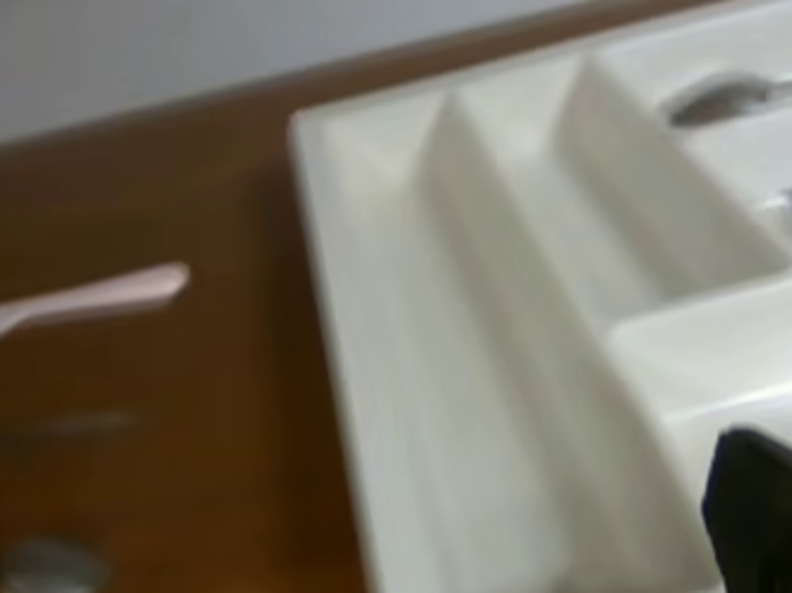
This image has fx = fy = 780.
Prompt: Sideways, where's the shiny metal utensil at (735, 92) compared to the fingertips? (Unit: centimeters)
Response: Right: 22.9cm

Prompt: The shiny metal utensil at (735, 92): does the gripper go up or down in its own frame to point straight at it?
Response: Down

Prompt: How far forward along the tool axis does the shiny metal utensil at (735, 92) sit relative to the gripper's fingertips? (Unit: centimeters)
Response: Approx. 36.8cm

